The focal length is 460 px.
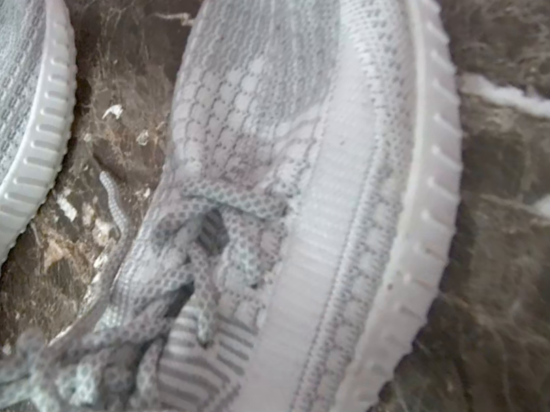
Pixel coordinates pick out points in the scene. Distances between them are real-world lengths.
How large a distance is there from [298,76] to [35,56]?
14.0cm

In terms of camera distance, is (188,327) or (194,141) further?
(194,141)

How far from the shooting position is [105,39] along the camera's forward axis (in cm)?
22.5

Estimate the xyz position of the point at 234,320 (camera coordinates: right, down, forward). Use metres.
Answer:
(-0.011, 0.027, 0.117)

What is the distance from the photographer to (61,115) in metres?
0.21

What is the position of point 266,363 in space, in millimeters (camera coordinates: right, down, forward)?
(-3, 37, 116)

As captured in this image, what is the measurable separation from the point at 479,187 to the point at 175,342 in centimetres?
9.8

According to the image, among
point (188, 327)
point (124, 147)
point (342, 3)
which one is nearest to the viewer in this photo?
point (188, 327)

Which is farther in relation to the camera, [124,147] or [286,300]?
[124,147]

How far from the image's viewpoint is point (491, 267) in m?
0.14

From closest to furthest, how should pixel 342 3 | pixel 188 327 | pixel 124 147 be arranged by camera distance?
pixel 188 327, pixel 342 3, pixel 124 147

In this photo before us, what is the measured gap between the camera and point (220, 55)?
5.84 inches

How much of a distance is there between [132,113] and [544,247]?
16.5cm

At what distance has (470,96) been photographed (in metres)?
0.15

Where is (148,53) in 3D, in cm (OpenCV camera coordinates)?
(-6.1, -6.8, 21.1)

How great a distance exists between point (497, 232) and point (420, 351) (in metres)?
0.04

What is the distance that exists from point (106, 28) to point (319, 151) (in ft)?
0.52

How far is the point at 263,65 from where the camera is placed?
0.478 feet

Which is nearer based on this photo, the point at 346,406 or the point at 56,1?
the point at 346,406

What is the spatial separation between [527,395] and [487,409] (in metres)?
0.01

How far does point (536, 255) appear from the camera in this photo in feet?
0.46

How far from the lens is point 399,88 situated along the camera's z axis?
129 mm

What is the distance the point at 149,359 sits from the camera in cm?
10.9
